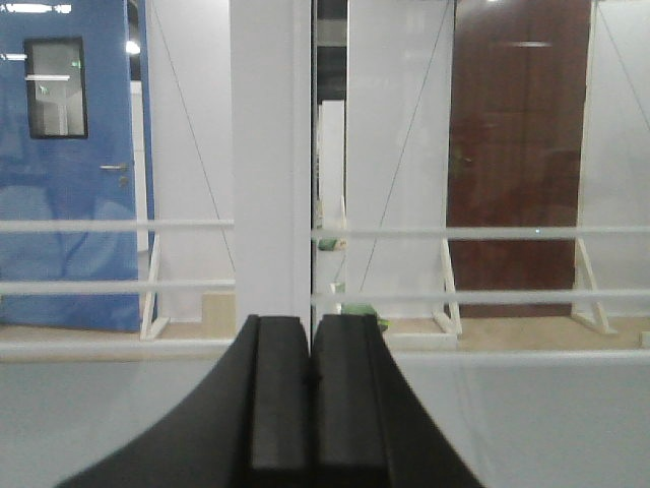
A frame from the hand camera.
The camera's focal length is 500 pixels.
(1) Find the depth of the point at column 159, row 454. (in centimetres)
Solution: 7.0 centimetres
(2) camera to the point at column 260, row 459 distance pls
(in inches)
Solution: 3.0 inches
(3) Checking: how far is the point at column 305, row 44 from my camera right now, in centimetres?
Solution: 51.0 centimetres
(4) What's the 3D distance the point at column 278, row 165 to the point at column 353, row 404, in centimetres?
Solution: 44.1 centimetres
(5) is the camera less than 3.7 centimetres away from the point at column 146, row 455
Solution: no
